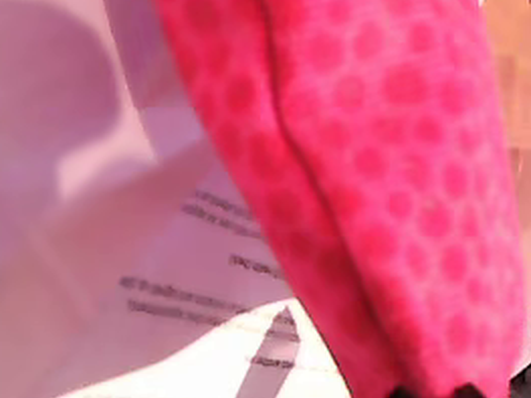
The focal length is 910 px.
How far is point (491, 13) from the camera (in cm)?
42.5
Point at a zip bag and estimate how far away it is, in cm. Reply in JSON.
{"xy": [332, 43], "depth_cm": 12.5}
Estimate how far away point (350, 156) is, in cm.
12.6
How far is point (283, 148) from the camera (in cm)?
12.6
